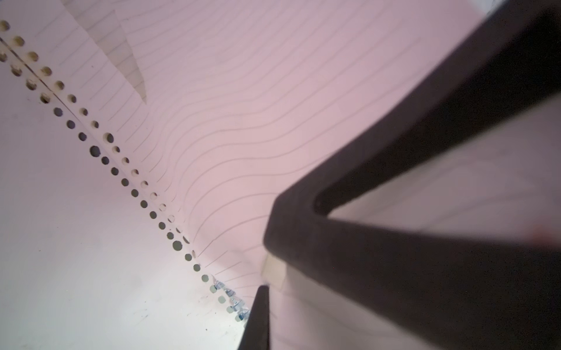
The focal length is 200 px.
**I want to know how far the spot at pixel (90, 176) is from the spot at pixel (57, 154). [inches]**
roughly 0.9 inches

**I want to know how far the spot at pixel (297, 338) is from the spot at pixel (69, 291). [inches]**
roughly 8.5 inches

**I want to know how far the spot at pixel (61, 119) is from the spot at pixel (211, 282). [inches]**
roughly 6.8 inches

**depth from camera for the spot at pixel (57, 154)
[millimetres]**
roughly 143 millimetres

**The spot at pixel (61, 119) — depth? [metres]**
roughly 0.137 metres

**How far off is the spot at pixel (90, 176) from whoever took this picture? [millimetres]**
roughly 151 millimetres

